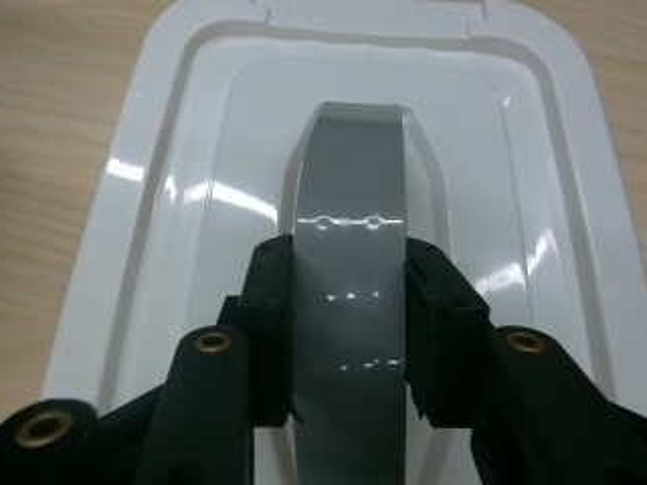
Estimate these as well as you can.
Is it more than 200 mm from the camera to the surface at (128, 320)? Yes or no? no
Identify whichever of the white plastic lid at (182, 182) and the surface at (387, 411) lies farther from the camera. the white plastic lid at (182, 182)
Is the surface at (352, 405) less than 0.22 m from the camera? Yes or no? yes
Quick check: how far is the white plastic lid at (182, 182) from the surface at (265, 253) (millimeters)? 119 mm
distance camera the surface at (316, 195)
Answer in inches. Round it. 4 in
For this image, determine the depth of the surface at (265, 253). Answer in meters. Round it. 0.09 m
